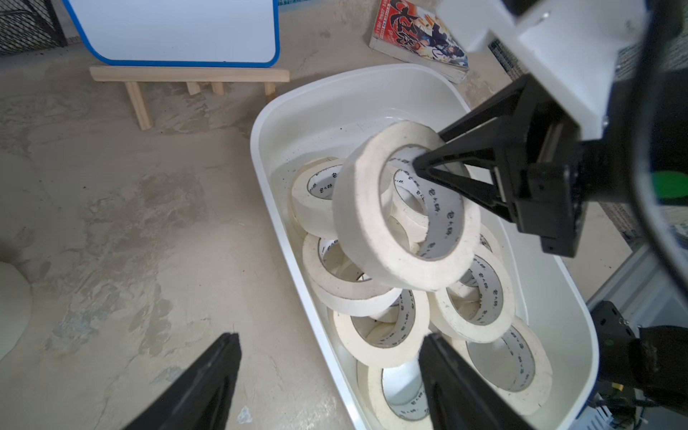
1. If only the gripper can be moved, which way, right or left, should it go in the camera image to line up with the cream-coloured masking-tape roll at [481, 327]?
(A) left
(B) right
B
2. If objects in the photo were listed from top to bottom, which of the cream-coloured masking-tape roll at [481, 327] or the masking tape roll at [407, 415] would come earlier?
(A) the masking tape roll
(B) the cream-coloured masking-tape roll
B
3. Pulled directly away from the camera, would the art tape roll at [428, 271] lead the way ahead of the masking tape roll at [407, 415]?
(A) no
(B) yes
A
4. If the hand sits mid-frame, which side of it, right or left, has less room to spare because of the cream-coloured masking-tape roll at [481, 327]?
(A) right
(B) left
A
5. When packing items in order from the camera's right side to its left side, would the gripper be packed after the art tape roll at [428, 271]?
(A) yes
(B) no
A
